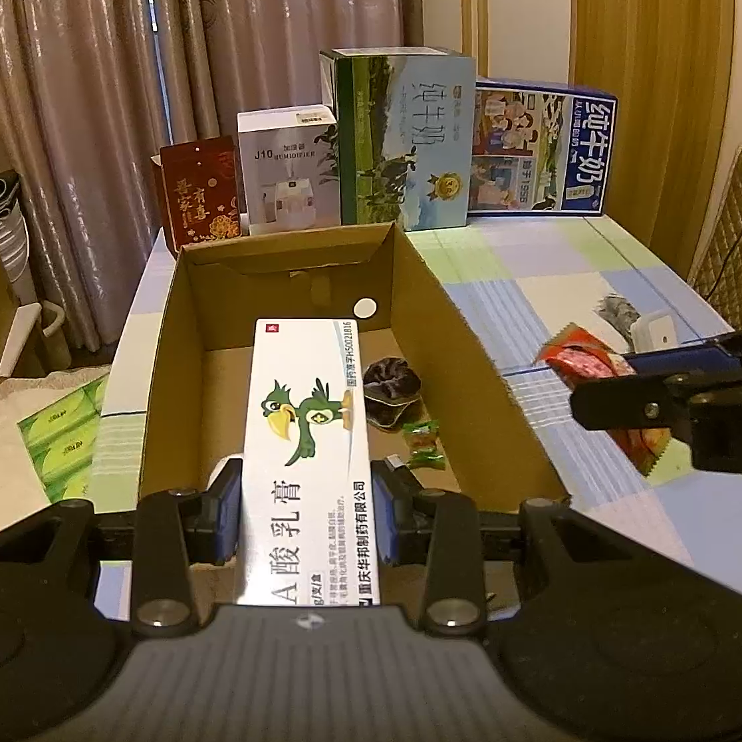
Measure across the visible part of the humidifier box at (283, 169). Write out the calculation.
Actual size ≈ 13.3 cm
Opposite edges: (241, 174), (337, 164)
Size in pixels = √((337 - 241)² + (174 - 164)²) = 97 px
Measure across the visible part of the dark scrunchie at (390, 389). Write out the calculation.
Actual size ≈ 6.9 cm
Opposite edges: (392, 356), (392, 431)
Size in pixels = 431 - 356 = 75 px
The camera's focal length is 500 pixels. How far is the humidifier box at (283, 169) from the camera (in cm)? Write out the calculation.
Distance = focal length × actual size / size in pixels = 500 × 13.3 / 97 = 68.6 cm
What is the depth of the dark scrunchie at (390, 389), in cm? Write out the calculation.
Distance = focal length × actual size / size in pixels = 500 × 6.9 / 75 = 46.0 cm
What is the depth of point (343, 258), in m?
0.48
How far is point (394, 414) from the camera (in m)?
0.42
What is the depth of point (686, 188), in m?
0.88
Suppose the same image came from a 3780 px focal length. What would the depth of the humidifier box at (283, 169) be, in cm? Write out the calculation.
Distance = focal length × actual size / size in pixels = 3780 × 13.3 / 97 = 518.3 cm
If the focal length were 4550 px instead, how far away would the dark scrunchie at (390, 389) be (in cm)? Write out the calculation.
Distance = focal length × actual size / size in pixels = 4550 × 6.9 / 75 = 418.6 cm
